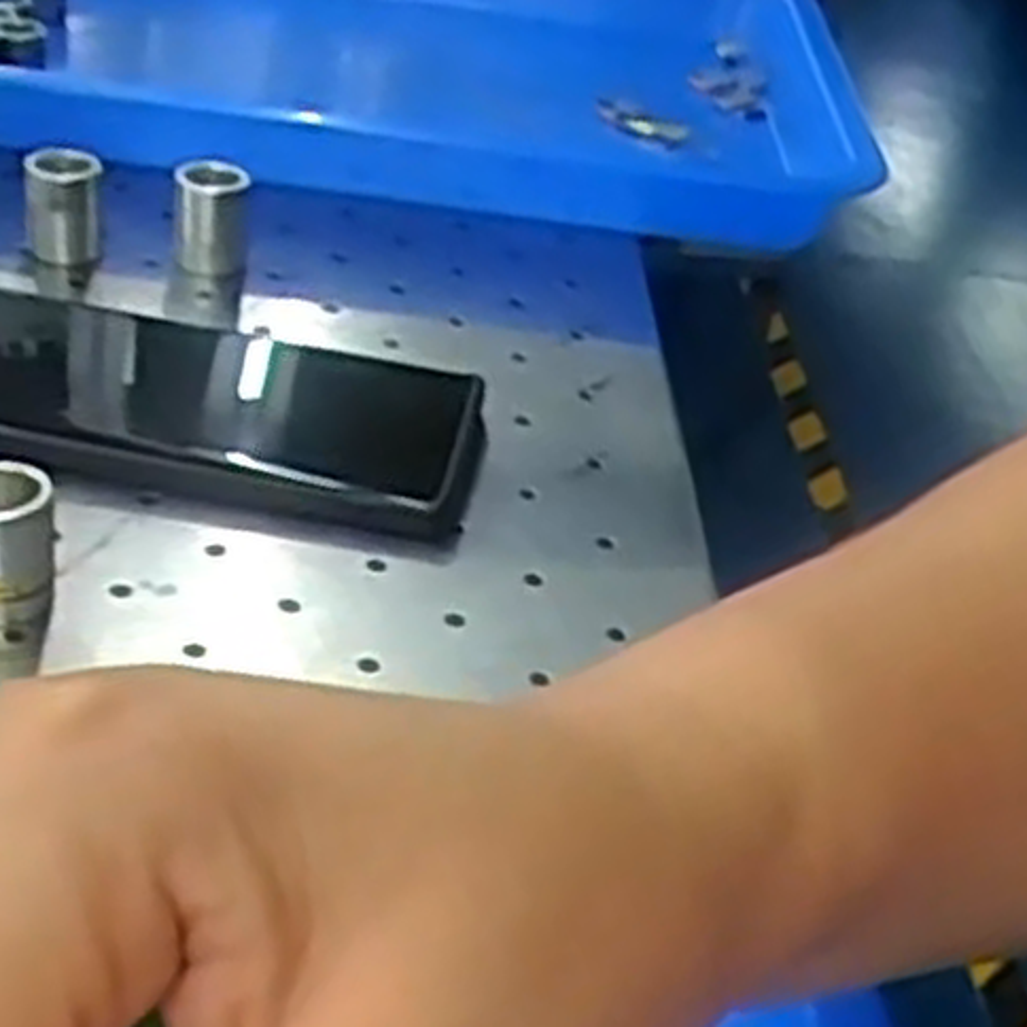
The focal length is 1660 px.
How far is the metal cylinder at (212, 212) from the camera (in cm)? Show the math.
Edges: (212, 159), (212, 280)
Real size ≈ 3.9 cm
Size in pixels = 280 - 159 = 121 px
Distance = focal length · real size / size in pixels = 1660 · 3.9 / 121 = 53.5 cm
